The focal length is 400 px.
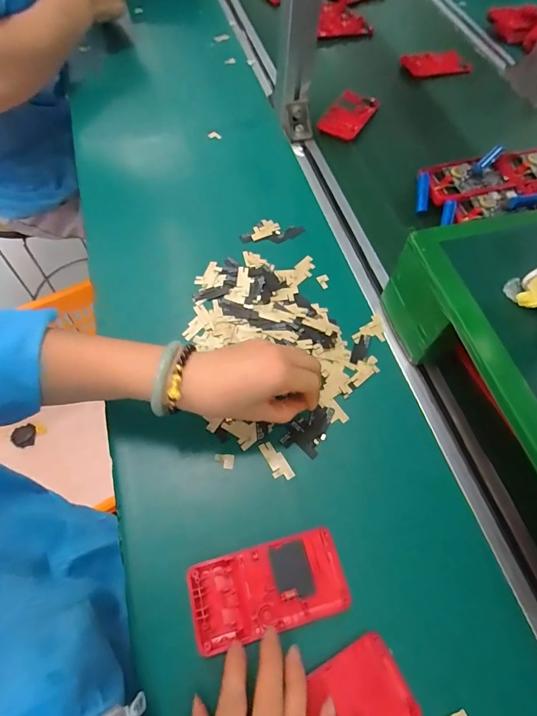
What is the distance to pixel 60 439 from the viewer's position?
3.564 feet

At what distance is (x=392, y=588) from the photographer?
0.430m

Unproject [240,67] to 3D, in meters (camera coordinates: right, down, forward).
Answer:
(-0.046, -0.487, 0.668)

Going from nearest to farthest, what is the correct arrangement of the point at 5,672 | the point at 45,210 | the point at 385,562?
the point at 5,672, the point at 385,562, the point at 45,210

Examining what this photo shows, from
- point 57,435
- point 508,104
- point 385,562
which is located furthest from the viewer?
point 57,435

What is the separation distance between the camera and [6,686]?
18.2 cm

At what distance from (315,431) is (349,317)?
13.9 cm

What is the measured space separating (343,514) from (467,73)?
760 millimetres

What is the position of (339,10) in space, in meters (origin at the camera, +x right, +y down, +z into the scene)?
(0.138, -0.678, 0.777)

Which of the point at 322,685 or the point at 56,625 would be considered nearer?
the point at 56,625

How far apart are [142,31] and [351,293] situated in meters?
0.668

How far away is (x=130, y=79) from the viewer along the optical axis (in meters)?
0.666

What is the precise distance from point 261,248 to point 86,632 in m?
0.406

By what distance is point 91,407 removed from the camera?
3.616 feet

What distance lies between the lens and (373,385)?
0.454 m

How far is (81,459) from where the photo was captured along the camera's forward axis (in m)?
1.102

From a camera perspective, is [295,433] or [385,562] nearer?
[295,433]

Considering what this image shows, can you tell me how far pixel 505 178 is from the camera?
0.545 metres

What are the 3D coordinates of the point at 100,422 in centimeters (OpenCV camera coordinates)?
(-47.0, 18.2, 111.6)

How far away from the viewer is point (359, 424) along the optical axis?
1.523ft

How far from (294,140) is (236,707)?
638 mm

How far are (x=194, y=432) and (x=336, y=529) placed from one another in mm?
199

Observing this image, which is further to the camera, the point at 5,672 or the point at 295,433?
the point at 295,433
